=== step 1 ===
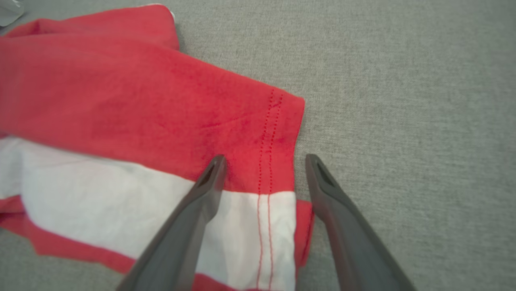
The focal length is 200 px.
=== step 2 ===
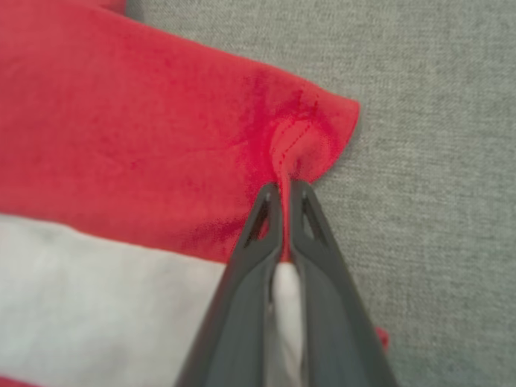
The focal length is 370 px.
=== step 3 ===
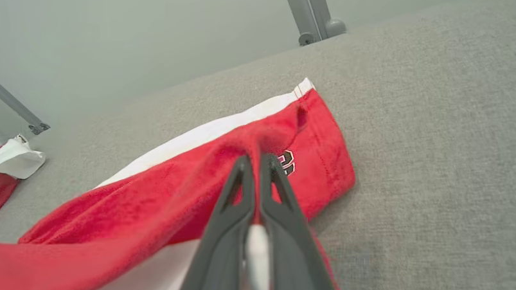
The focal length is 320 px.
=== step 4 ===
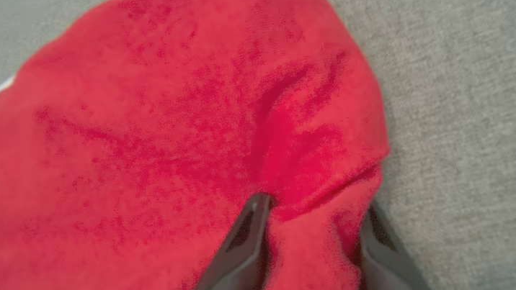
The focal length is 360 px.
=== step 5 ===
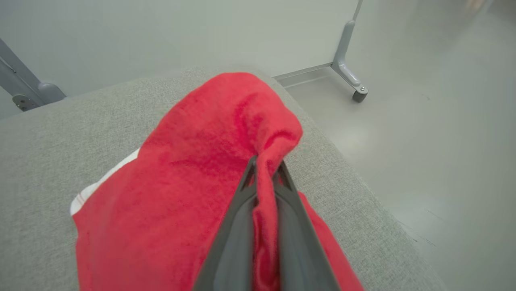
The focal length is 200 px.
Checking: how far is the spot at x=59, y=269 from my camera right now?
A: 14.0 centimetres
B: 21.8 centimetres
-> A
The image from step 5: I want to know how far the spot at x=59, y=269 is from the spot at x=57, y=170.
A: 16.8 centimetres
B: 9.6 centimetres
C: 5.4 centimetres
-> B
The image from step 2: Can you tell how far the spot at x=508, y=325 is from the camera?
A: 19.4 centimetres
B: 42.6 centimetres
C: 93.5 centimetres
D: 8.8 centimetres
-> D
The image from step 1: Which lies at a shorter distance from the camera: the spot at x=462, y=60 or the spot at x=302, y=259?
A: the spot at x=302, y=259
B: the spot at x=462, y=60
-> A
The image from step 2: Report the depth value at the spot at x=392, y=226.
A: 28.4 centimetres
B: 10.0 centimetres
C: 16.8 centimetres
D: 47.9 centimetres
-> B
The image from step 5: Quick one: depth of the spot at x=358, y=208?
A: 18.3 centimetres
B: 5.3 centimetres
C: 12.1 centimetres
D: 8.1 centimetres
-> A
